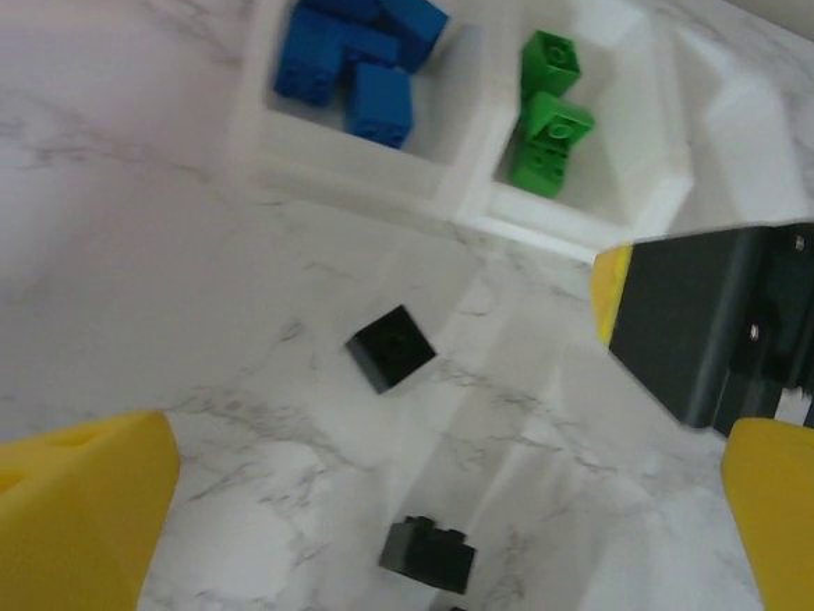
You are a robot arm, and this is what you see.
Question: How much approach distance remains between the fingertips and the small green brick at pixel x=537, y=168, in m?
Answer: 0.27 m

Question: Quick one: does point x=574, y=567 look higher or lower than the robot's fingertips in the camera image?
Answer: lower

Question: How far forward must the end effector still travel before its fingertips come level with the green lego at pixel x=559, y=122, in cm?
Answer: 27 cm

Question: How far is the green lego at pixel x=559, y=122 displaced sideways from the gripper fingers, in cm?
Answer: right by 7 cm

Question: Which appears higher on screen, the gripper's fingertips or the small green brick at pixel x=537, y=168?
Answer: the small green brick at pixel x=537, y=168

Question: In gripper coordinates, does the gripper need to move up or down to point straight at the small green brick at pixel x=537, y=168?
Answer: down

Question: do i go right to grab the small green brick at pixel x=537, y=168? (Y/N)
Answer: Y

